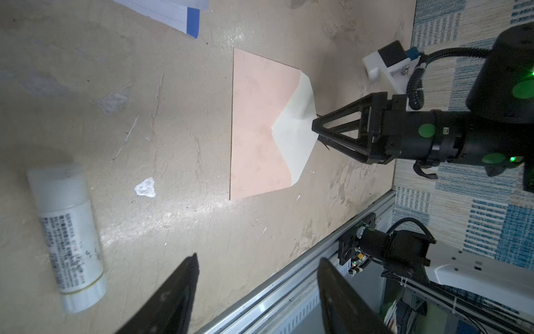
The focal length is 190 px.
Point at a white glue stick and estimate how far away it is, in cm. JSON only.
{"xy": [58, 186], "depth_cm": 11.6}
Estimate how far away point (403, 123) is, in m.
0.20
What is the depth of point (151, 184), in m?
0.17
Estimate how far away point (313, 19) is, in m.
0.27
